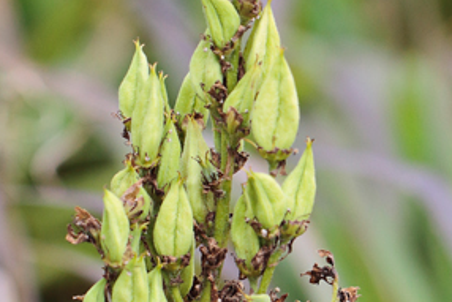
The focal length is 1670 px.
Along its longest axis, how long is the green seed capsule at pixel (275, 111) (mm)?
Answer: Roughly 15 mm at its longest.
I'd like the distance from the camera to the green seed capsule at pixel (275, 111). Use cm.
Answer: About 24.0 cm from the camera.
